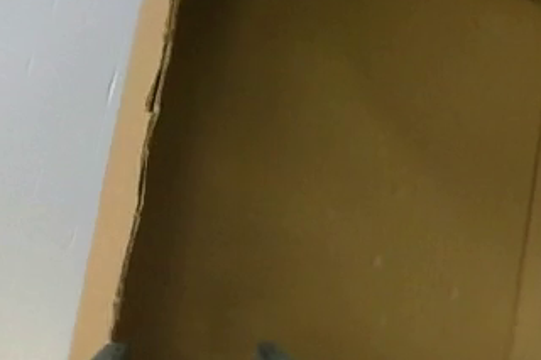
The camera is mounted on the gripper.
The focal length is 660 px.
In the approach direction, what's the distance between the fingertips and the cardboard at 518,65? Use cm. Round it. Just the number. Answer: 17
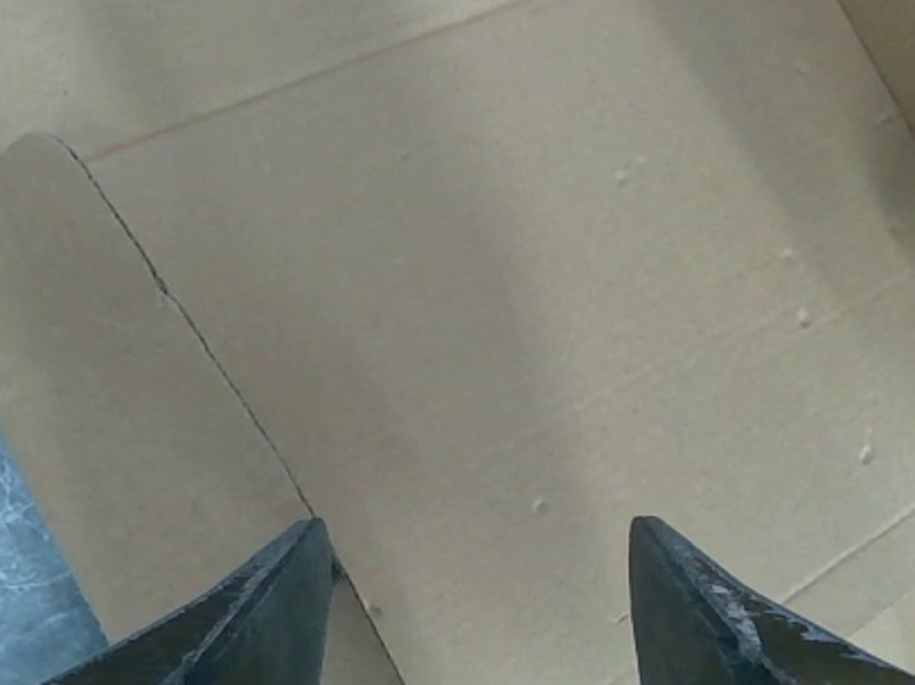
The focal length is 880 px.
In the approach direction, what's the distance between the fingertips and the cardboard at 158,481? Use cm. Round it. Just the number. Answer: 2
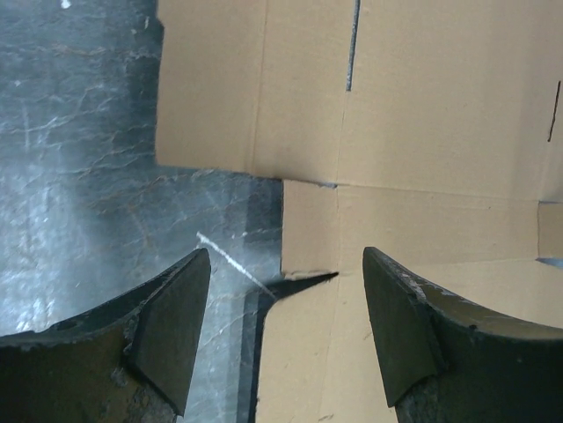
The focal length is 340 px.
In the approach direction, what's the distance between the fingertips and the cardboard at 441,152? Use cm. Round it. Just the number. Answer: 13
